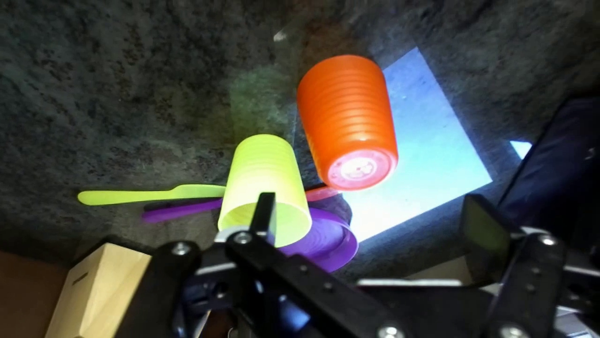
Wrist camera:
Which object has the greater depth, the purple plate seen at (328,245) or the yellow-green cup seen at (263,172)?
[a] the yellow-green cup
[b] the purple plate
=> b
What is the distance between the camera and the orange cup seen at (344,109)?
[a] 0.379 m
[b] 0.090 m
[c] 0.235 m
[d] 0.146 m
=> c
Across, is the orange cup seen at (344,109) bigger than 0.04 m?
[a] No
[b] Yes
=> b
I'd like the real length of the orange cup seen at (344,109), please.
[a] 0.144 m
[b] 0.072 m
[c] 0.102 m
=> c
Not the pixel distance, the real one: how far is the purple plate seen at (328,245) from the yellow-green cup seen at (263,172)?
[a] 0.406 m
[b] 0.249 m
=> b
